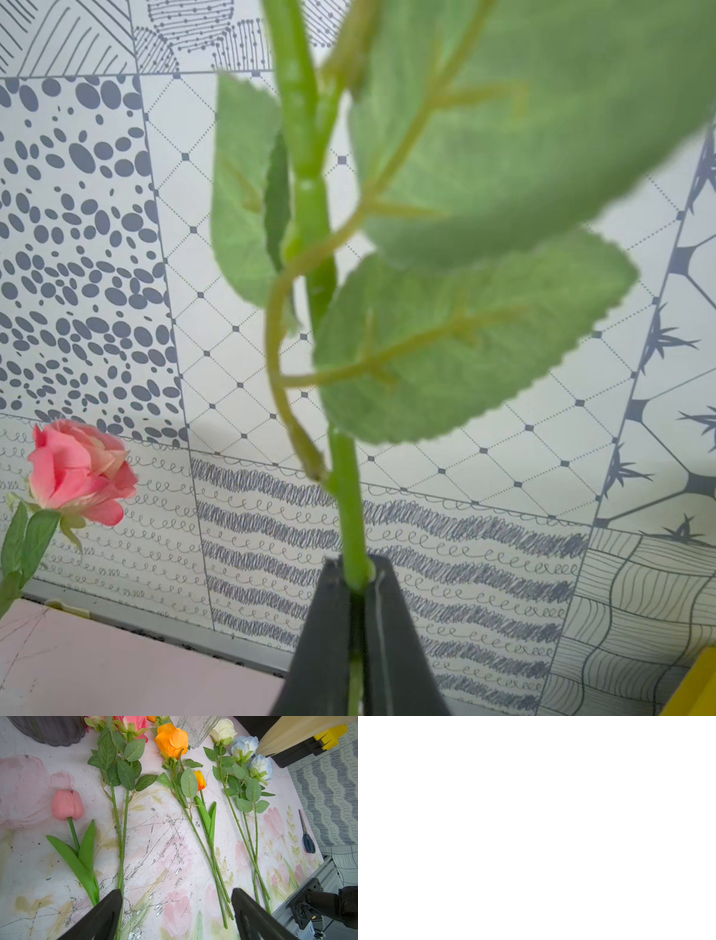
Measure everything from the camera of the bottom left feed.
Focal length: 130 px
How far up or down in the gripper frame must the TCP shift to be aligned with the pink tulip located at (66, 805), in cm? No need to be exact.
3 up
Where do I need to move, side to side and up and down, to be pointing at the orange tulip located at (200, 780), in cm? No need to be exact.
6 to the right, then 4 up
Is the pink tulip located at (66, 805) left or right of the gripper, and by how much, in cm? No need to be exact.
15 to the left
